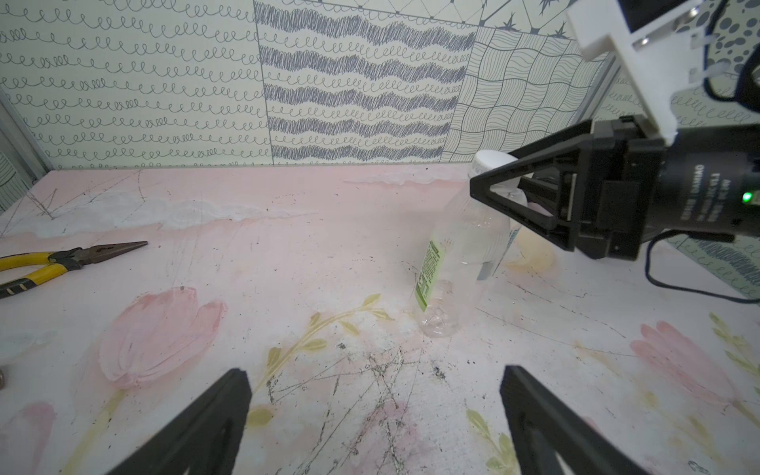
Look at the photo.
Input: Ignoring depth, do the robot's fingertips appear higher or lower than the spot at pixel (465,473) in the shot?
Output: The robot's fingertips are higher in the shot.
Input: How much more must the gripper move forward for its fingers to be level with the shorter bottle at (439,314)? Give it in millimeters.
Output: Ignoring sideways offset, the shorter bottle at (439,314) is ahead of the fingertips along the tool axis by 173 millimeters.
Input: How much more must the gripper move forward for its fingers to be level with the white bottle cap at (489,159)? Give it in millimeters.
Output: Ignoring sideways offset, the white bottle cap at (489,159) is ahead of the fingertips along the tool axis by 150 millimeters.
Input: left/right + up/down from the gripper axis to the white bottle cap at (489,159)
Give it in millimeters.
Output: In the tool frame, pointing the fingers straight at the white bottle cap at (489,159) calls for a shift of 91 millimeters right and 40 millimeters up.
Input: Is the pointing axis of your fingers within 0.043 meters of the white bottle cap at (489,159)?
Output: No.
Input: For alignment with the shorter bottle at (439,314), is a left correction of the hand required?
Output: No.
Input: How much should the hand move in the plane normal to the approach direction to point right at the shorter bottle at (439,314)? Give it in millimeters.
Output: The alignment correction needed for the shorter bottle at (439,314) in the end effector's frame is 75 millimeters right and 132 millimeters down.
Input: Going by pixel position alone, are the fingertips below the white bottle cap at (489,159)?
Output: Yes.
